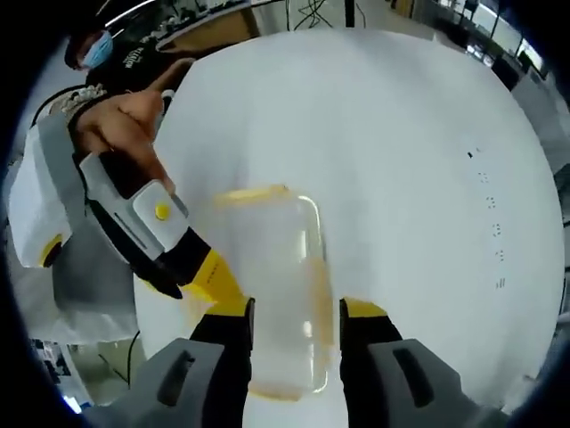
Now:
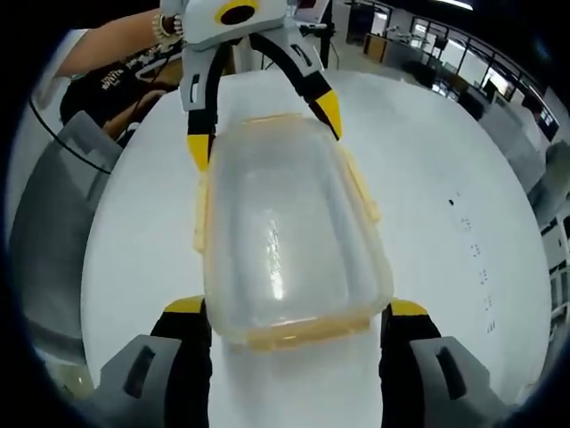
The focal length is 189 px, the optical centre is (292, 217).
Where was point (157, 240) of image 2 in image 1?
[216, 177]
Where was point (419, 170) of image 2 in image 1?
[441, 123]
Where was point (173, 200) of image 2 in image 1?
[228, 144]
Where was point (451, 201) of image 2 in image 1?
[469, 154]
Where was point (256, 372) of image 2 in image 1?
[301, 278]
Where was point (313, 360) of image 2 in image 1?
[348, 268]
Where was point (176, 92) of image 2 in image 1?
[209, 57]
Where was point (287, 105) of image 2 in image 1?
[321, 63]
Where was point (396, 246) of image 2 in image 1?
[417, 181]
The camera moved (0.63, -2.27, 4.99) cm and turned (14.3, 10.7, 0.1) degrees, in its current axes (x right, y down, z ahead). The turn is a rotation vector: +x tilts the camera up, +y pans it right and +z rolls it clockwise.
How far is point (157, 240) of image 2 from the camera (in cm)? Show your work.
In image 1: (216, 177)
Lens distortion: too large to triangulate
Depth by eye: about 17.8 cm
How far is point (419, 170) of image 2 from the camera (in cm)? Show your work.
In image 1: (441, 123)
Lens distortion: too large to triangulate
Depth by eye: about 23.6 cm
